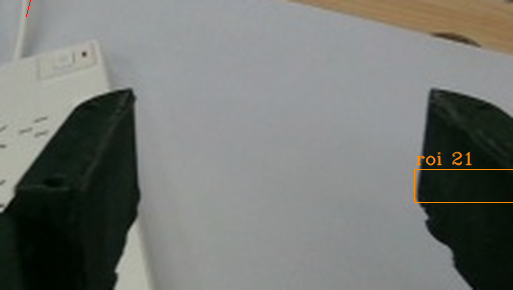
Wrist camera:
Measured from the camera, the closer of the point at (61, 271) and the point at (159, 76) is the point at (61, 271).
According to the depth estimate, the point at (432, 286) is 24.5 cm from the camera.
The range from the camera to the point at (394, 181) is 28.7 cm.
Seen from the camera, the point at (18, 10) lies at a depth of 44.7 cm.
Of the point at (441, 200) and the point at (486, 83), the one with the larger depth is the point at (486, 83).
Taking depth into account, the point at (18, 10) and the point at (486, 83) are 36.9 cm apart.
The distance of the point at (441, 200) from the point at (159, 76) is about 29.3 cm.
